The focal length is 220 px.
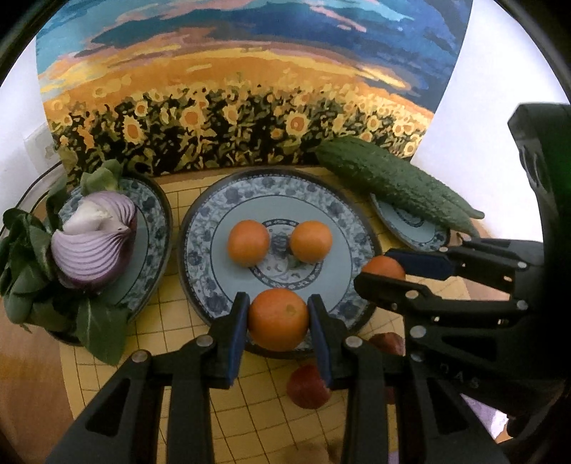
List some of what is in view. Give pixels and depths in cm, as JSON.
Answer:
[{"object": "halved red onion", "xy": [95, 246], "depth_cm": 10.9}, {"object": "orange", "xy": [278, 319], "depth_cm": 10.2}]

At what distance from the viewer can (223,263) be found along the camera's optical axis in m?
0.17

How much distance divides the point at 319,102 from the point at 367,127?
0.260ft

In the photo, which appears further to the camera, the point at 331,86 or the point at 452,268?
the point at 331,86

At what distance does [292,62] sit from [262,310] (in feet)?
0.68

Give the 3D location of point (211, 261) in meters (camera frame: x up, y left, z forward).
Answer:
(-0.014, 0.051, 0.168)

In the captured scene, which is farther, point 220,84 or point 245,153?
point 245,153

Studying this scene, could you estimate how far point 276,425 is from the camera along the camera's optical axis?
0.12 m

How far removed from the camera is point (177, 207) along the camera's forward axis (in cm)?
19.4

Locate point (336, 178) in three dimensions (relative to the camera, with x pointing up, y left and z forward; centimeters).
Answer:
(8.1, -7.4, 25.4)

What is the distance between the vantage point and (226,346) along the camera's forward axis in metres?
0.08

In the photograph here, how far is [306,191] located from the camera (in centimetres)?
21.9

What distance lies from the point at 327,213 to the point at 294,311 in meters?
0.13

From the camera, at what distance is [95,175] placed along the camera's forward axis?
0.447 feet

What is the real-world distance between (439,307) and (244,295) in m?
0.10

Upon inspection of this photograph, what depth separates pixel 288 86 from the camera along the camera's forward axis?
0.17 meters

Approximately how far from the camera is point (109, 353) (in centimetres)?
9.9

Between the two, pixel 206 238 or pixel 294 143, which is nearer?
pixel 206 238
